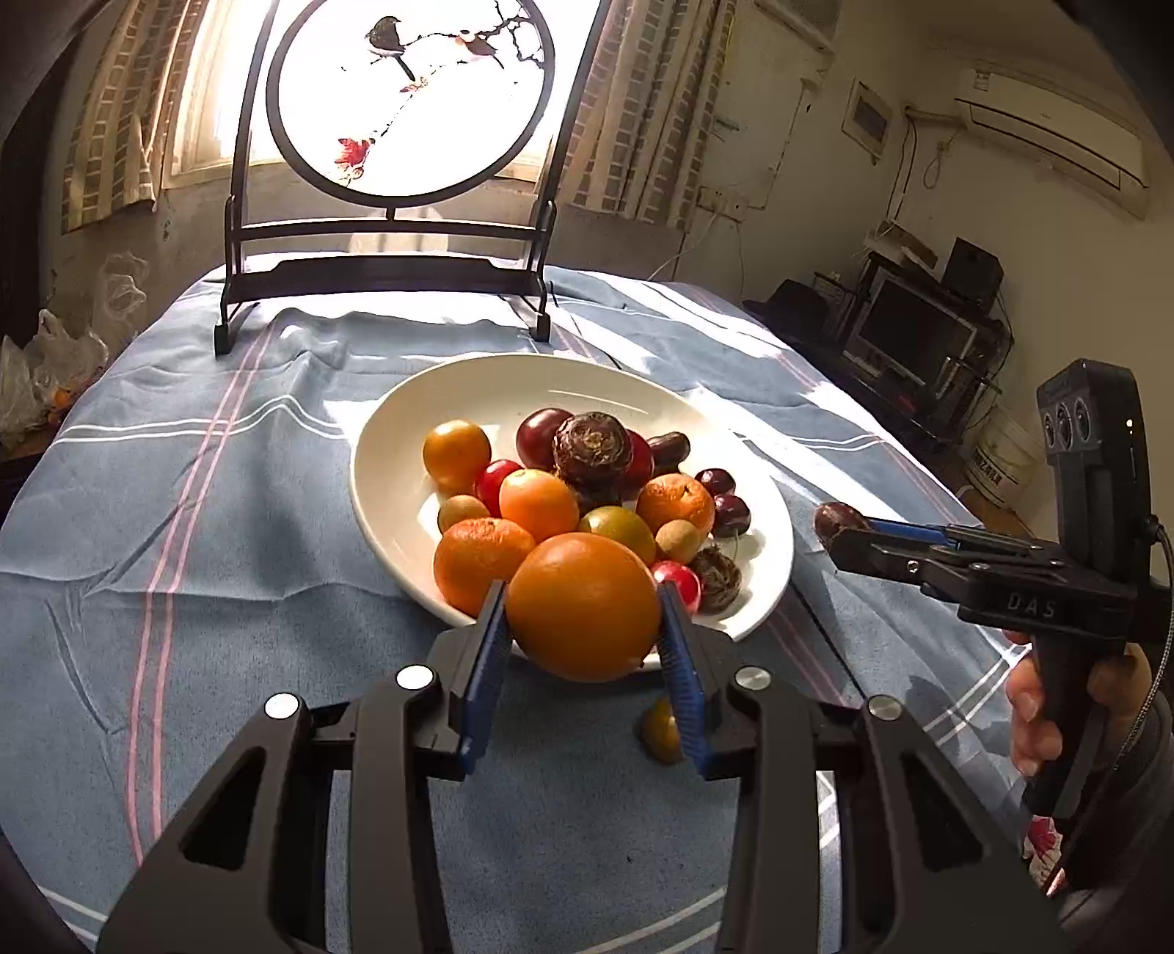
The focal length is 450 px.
[request] I'm wondering whether the orange @ (x=580, y=601) is less wide than 70 mm.
[reply] yes
[request] Distance, the orange @ (x=580, y=601) to the blue cloth @ (x=213, y=607), in millimetres? A rough figure will do. Digits only.
[reply] 180
[request] From this vantage point, how far off is the white bowl, in millimetres? A rough figure will do. Digits only.
[reply] 316
